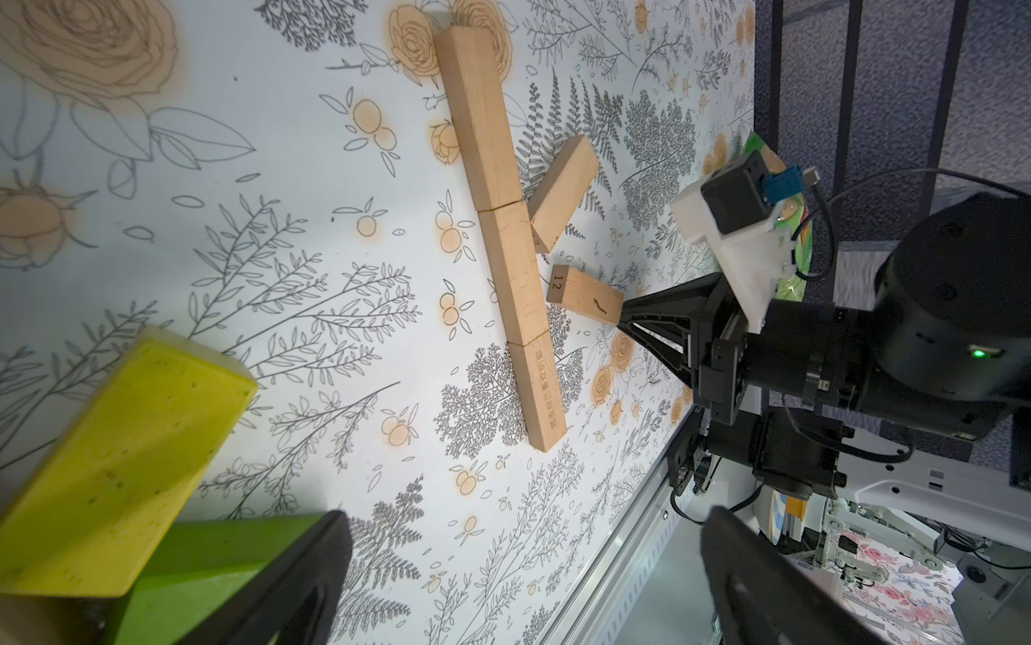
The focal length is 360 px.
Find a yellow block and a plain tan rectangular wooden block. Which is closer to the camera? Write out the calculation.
Yellow block: at (113, 453), depth ≈ 9.1 cm
Plain tan rectangular wooden block: at (567, 180), depth ≈ 22.6 cm
Compare the depths: 9.1 < 22.6
Closer to the camera: yellow block
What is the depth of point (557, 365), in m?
0.26
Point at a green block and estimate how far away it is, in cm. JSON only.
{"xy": [209, 556], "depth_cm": 11.4}
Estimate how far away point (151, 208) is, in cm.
11.1
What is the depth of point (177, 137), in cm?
11.3
